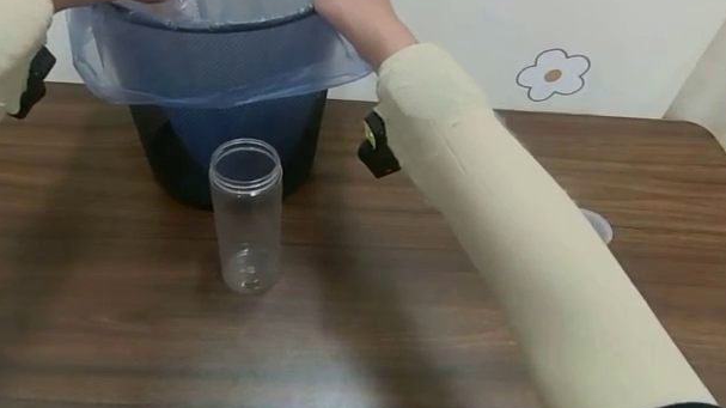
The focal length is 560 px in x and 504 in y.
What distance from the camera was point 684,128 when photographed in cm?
76.5

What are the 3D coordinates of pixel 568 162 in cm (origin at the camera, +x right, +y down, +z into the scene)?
(24.9, -5.8, 69.3)

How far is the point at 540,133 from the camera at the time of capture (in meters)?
0.739

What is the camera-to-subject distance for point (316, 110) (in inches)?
23.10

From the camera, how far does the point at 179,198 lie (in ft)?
1.981

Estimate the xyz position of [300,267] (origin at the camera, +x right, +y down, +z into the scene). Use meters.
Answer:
(-0.063, 0.069, 0.565)

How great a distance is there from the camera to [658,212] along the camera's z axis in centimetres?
65.8

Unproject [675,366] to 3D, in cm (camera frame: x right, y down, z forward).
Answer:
(13.2, 7.6, 25.8)

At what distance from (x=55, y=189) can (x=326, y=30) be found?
362 mm

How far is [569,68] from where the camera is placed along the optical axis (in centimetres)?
71.3

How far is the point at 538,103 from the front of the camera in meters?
0.763

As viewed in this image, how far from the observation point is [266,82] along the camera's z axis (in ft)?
1.422

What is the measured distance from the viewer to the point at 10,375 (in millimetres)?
448

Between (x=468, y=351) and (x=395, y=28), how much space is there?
1.050ft

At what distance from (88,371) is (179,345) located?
0.242 ft
